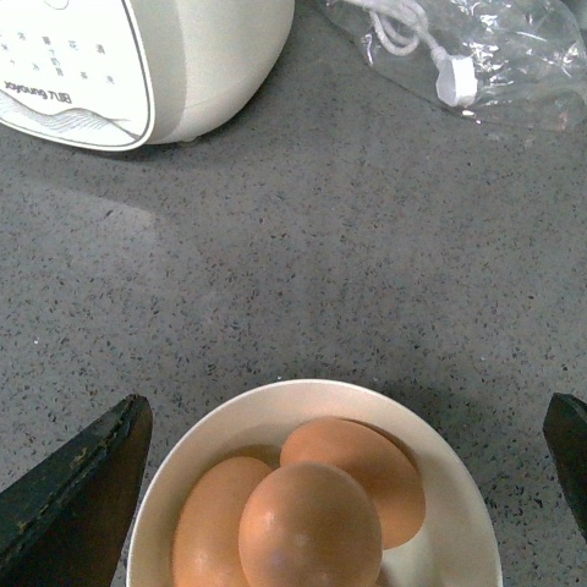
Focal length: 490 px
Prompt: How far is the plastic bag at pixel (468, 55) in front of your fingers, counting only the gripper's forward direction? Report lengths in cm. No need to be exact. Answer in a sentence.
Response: Looking down the gripper's axis, the fingertips are behind the plastic bag at pixel (468, 55) by 30 cm.

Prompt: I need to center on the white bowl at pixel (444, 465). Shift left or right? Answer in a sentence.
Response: Relative to my fingers, the white bowl at pixel (444, 465) is on my right.

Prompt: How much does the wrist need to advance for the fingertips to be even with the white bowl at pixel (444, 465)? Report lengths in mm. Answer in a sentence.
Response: The axial distance from the jaws to the white bowl at pixel (444, 465) is 41 mm.

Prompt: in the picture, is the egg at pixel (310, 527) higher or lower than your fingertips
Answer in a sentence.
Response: The egg at pixel (310, 527) is lower in the picture.

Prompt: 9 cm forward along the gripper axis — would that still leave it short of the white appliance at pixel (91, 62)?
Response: Yes.

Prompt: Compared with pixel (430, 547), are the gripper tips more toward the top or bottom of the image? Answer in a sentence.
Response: The gripper tips are nearer the top of the image than pixel (430, 547).

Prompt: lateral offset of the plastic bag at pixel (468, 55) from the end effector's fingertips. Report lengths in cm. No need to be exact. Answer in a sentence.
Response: The arm's lateral step to align the jaws with the plastic bag at pixel (468, 55) is 11 cm right.

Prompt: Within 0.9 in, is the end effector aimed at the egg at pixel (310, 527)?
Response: No.

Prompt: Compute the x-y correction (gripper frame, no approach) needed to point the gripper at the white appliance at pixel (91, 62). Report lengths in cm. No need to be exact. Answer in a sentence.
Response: The in-plane displacement from the gripper axis to the white appliance at pixel (91, 62) amounts to 11 cm left and 5 cm up.

